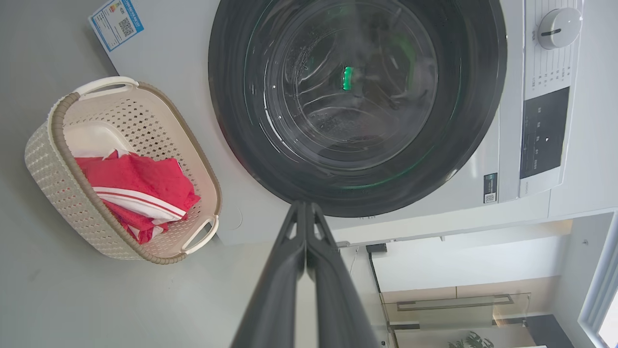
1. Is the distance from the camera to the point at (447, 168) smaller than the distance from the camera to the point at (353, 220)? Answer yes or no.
Yes.
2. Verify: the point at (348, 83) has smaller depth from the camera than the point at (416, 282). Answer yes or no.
Yes.
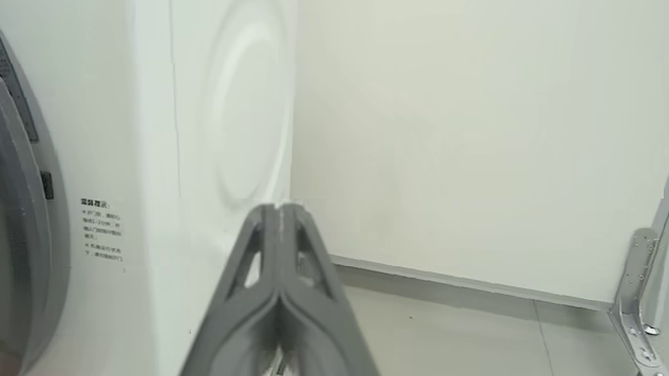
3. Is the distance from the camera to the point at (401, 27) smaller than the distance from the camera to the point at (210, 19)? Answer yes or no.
No.
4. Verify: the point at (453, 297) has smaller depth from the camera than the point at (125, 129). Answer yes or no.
No.
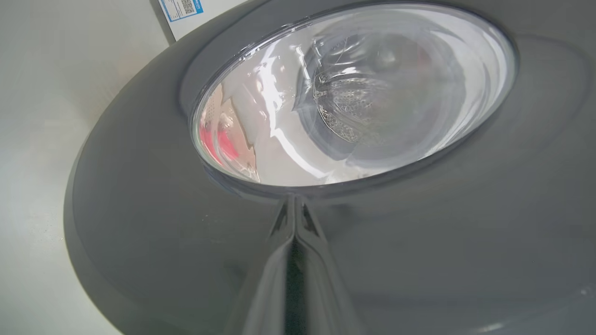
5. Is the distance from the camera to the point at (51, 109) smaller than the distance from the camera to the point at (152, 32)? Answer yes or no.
Yes.
